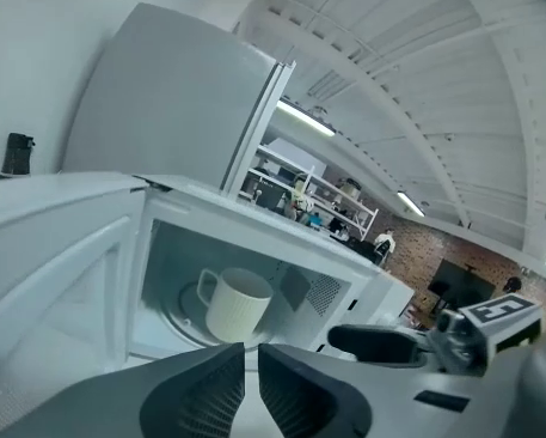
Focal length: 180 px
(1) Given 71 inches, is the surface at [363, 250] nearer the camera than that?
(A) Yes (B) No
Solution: (B)
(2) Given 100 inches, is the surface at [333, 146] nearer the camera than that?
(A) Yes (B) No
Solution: (B)
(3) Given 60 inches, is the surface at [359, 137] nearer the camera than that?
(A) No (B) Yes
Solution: (A)
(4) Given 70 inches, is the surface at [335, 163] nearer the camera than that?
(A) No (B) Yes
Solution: (A)
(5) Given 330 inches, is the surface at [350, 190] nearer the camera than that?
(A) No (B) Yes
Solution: (B)
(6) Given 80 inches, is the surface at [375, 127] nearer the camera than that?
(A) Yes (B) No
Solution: (B)
